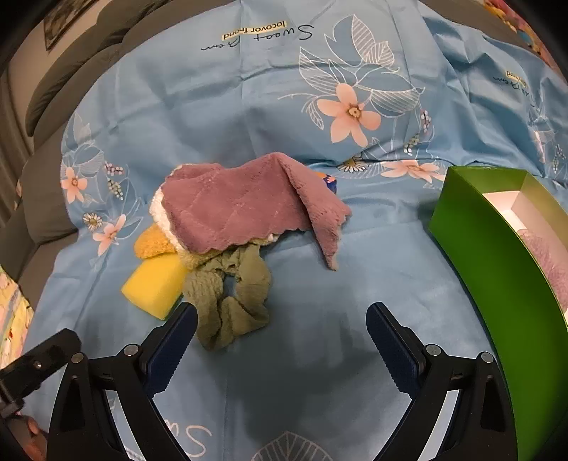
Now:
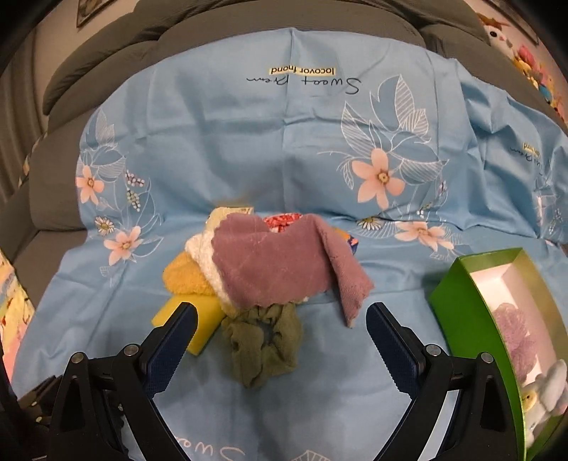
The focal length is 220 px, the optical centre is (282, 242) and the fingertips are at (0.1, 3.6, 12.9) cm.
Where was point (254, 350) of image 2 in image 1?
[213, 303]
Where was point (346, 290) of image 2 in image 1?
[317, 219]
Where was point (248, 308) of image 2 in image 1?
[204, 253]
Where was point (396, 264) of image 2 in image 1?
[382, 196]
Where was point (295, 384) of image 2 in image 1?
[268, 344]
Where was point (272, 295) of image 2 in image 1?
[228, 234]
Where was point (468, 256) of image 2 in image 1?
[463, 167]
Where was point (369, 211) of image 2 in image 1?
[348, 151]
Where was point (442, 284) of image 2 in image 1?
[440, 203]
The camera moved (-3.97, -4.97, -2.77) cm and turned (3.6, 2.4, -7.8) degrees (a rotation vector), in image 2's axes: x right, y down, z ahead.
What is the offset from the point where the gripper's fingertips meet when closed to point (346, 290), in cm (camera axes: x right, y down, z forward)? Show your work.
Match in image 1: (317, 219)
Lens distortion: small
Without the rotation = (317, 219) rotated by (-3.6, -2.4, 7.8) degrees = (309, 237)
Shift in y = 237 - 290 = -53 px
Pixels from centre = 237 - 242 = -5 px
Depth = (focal length * move down - pixels from centre * move ahead) / shift = (220 * (-4.97) - (-5) * (-2.77)) / (-53) = (-1093.4 - 13.85) / (-53) = -1107.25 / (-53) = 20.9 cm
Right of the camera: about 6.3 cm
Down from the camera: about 4.8 cm
Offset = (right, down, depth) - fingertips = (6.3, 4.8, 20.9) - (0.1, 3.6, 12.9) = (6.2, 1.2, 8.0) cm
Between the fingers? no
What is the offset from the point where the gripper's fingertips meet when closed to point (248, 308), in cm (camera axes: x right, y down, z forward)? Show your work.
Match in image 1: (204, 253)
Lens distortion: small
Without the rotation = (204, 253) rotated by (-3.6, -2.4, 7.8) degrees = (191, 256)
Shift in x = 191 - 248 = -57 px
Pixels from centre = 191 - 282 = -91 px
Depth = (focal length * move right - pixels from centre * move ahead) / shift = (220 * (-3.97) - (-91) * (-2.77)) / (-57) = (-873.4 - 252.07) / (-57) = -1125.47 / (-57) = 19.7 cm
Right of the camera: about -3.1 cm
Down from the camera: about 6.1 cm
Offset = (right, down, depth) - fingertips = (-3.1, 6.1, 19.7) - (0.1, 3.6, 12.9) = (-3.2, 2.5, 6.8) cm
Between the fingers? no
